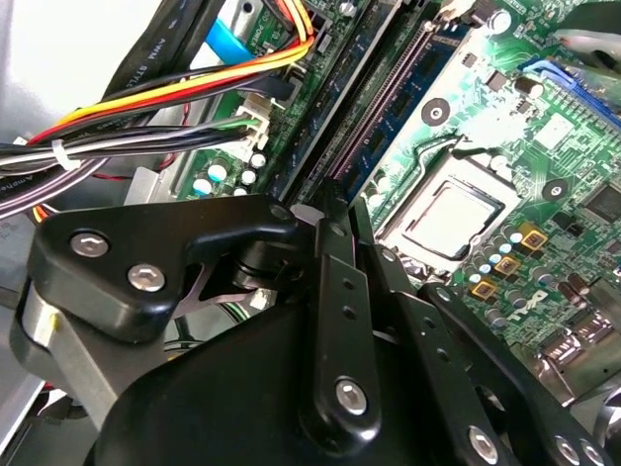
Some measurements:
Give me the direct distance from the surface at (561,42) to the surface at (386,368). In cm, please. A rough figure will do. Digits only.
12
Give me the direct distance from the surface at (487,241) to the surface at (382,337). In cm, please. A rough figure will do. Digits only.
12
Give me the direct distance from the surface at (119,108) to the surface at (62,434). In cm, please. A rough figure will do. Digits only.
19
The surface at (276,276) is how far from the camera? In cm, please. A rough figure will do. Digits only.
12
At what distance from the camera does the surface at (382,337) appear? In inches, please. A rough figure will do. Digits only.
4
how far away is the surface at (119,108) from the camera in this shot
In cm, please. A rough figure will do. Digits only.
11
